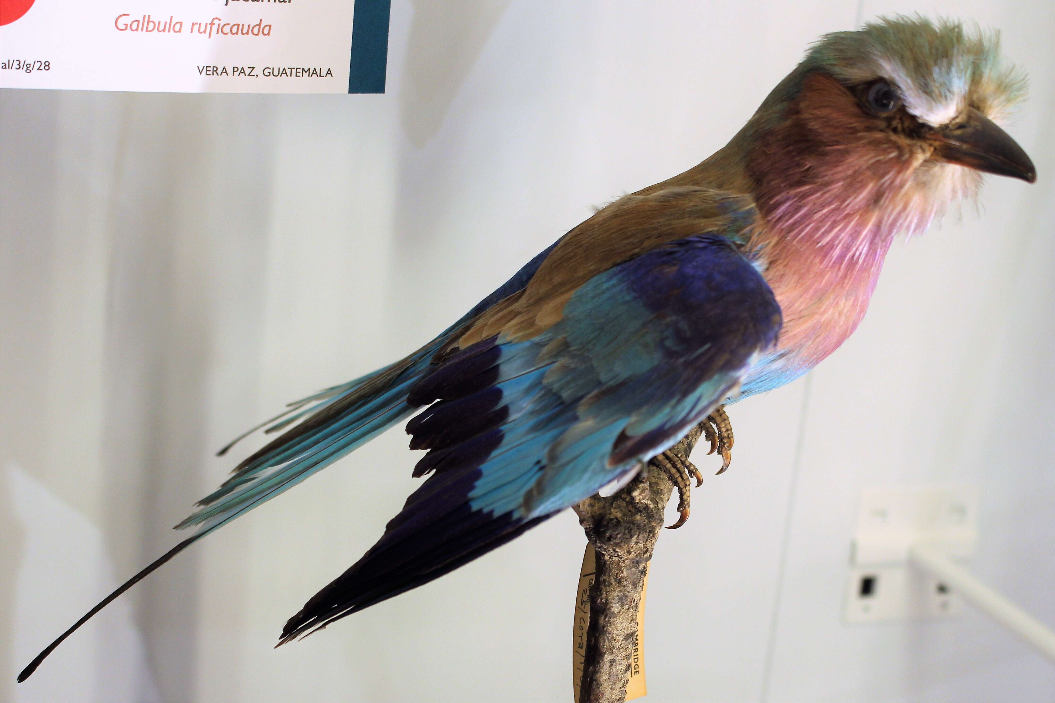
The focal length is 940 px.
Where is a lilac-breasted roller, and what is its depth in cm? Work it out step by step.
Position in the image: (654, 312)
Edges: (26, 674), (1009, 69)
Apparent size = √((1009 − 26)² + (674 − 69)²) = 1154 px
Actual size ≈ 34.0 cm
Distance from the camera = focal length × actual size ÷ apparent size = 940 × 34.0 ÷ 1154 = 27.7 cm
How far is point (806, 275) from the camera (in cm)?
28.6
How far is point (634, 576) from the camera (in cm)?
31.0
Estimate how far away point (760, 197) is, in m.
0.294
